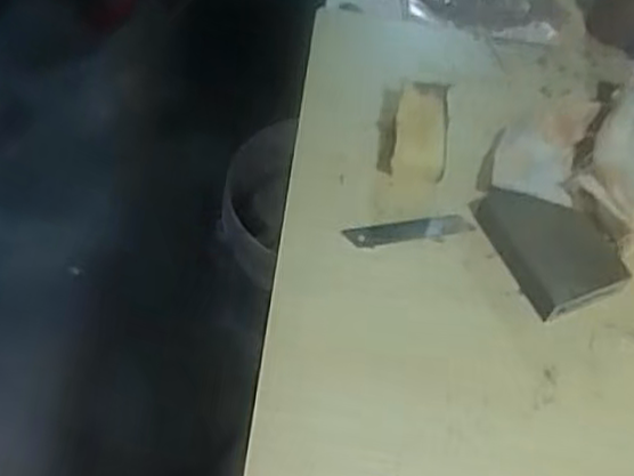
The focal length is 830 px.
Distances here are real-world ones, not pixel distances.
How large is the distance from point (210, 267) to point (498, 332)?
1.061 meters

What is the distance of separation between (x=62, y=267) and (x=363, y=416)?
1.247m

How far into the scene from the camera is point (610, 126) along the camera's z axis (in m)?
0.662

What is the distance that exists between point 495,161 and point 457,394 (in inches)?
7.51

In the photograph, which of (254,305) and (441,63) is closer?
(441,63)

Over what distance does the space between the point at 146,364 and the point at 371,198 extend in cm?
107.1

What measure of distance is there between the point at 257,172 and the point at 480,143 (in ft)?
2.113

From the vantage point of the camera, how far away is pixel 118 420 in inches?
62.83

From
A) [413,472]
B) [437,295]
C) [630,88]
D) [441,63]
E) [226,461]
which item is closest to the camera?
[413,472]

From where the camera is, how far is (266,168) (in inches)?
49.45

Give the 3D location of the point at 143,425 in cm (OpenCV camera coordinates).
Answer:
(-33.2, 35.7, 158.7)

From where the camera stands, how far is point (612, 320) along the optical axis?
2.024 feet

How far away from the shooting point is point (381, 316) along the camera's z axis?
60.8cm

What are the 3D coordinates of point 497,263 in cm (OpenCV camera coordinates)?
(13.5, 1.9, 63.4)

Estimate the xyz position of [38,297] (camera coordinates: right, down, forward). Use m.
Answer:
(-0.568, 0.121, 1.674)

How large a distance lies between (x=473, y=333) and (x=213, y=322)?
3.433 ft

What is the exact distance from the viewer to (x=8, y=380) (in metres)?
1.611

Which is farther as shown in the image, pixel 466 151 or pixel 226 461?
pixel 226 461

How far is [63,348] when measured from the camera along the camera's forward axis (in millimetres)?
1653

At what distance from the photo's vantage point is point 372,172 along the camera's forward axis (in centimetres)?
66.3

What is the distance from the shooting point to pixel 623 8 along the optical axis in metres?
0.675

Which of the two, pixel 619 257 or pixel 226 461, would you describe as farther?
pixel 226 461

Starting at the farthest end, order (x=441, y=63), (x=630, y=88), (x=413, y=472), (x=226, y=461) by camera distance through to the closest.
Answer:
(x=226, y=461), (x=441, y=63), (x=630, y=88), (x=413, y=472)
